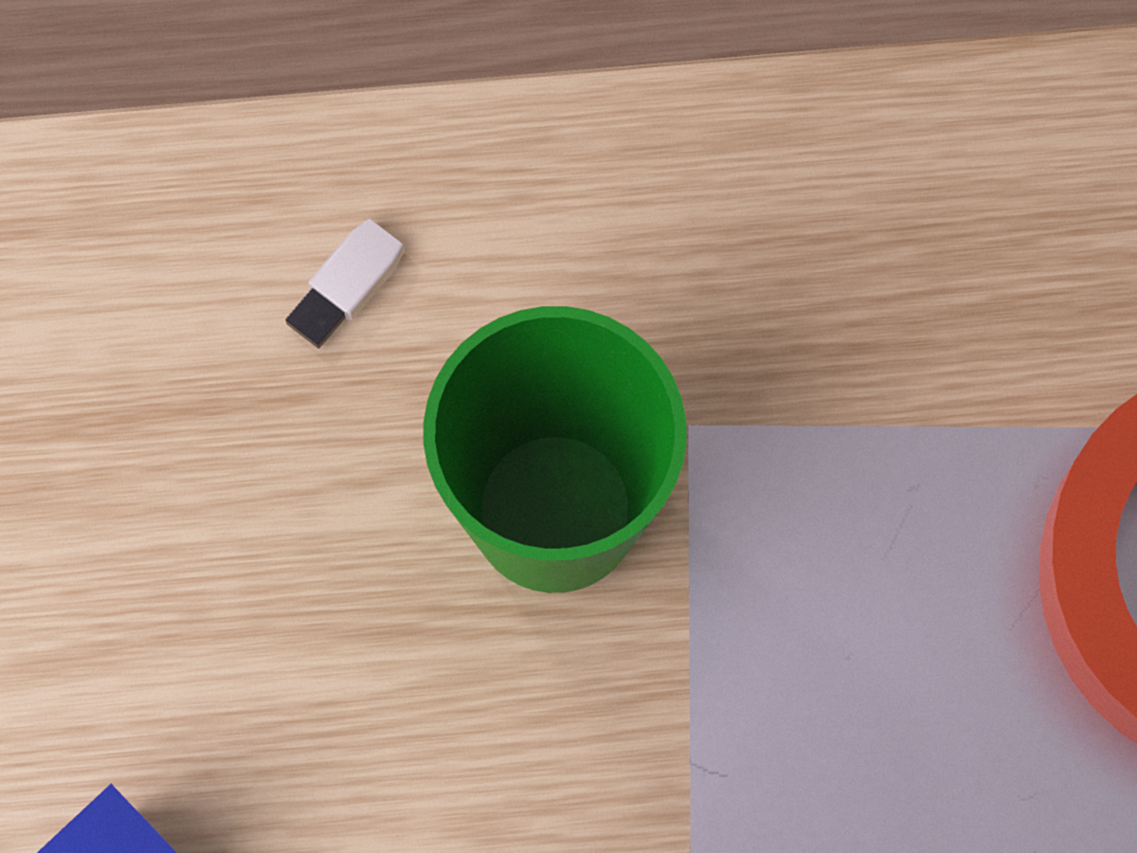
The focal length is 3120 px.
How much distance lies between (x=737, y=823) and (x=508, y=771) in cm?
6.3

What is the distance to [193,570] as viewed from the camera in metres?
0.856

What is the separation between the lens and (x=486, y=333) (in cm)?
78.5

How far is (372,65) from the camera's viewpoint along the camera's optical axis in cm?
180.4

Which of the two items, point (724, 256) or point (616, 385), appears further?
point (724, 256)

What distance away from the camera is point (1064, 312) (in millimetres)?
876

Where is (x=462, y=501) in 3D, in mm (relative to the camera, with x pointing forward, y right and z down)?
(809, -27, 20)

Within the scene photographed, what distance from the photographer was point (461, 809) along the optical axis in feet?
2.751

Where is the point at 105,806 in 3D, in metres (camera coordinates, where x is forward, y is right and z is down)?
(0.792, -0.117, 0.096)

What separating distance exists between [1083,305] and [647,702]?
0.167 m

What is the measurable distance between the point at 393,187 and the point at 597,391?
10.2cm

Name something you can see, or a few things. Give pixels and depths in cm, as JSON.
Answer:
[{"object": "cup", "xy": [554, 443], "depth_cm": 86.1}]

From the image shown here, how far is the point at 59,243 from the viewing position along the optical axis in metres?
0.880

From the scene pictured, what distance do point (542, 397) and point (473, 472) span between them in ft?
0.091

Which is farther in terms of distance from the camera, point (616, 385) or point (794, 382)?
point (794, 382)

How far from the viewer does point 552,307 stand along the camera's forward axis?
0.787 metres

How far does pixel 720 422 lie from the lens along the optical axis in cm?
86.7
